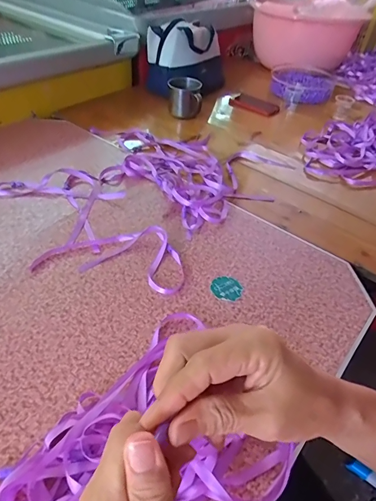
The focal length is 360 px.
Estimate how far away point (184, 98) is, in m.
0.907
